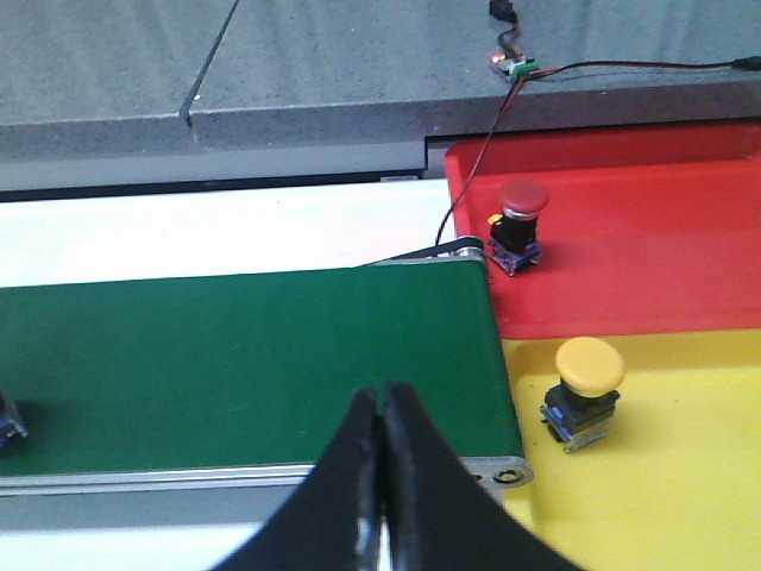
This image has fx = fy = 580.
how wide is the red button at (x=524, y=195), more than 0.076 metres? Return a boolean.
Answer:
False
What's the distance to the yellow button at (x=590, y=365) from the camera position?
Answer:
0.34 metres
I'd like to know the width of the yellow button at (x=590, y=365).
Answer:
0.04 metres
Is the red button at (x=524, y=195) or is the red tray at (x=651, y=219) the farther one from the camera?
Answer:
The red tray
